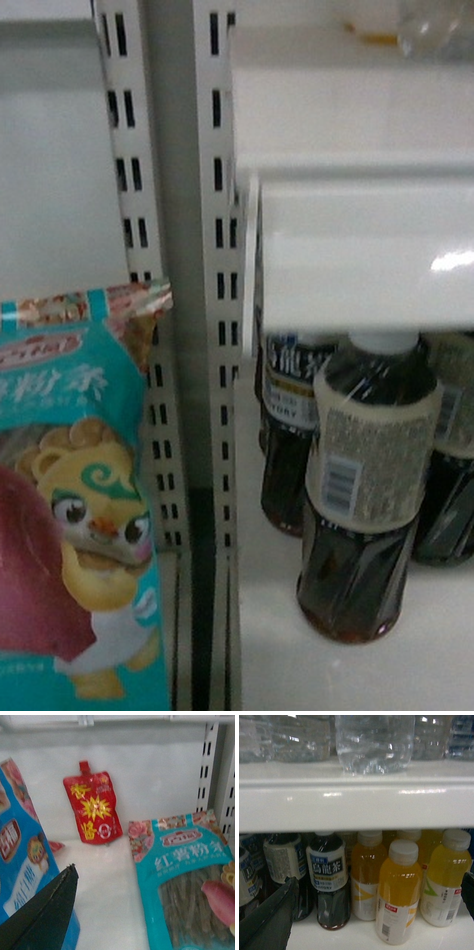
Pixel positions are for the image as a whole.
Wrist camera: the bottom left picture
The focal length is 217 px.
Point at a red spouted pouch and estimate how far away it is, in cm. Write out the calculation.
Location: (92, 807)
Opposite edges: (80, 761), (106, 843)
Size in pixels = sqrt((106 - 80)^2 + (843 - 761)^2) = 86 px
True size: about 17.4 cm
Distance = focal length * true size / size in pixels = 217 * 17.4 / 86 = 43.9 cm
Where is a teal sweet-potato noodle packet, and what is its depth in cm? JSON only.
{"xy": [194, 879], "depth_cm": 32.0}
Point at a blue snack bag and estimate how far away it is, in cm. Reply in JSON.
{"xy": [5, 853], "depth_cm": 18.4}
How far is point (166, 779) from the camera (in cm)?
45.9
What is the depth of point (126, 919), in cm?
31.3
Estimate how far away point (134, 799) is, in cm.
46.8
